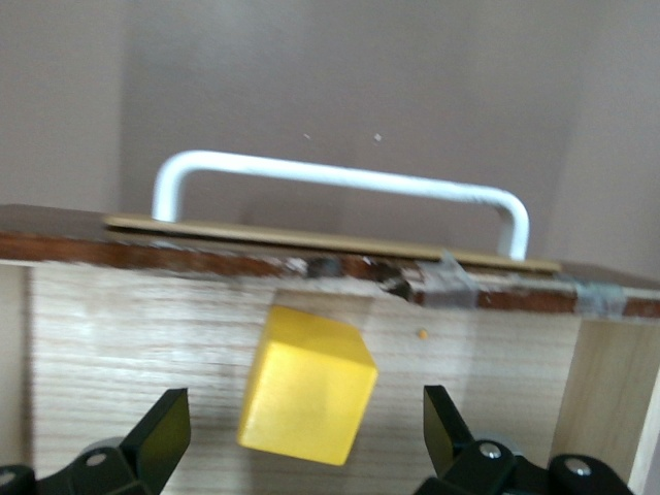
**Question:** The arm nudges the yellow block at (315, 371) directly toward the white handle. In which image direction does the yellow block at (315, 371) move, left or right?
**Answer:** right

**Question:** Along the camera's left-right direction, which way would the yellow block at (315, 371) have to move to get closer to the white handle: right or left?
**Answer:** right

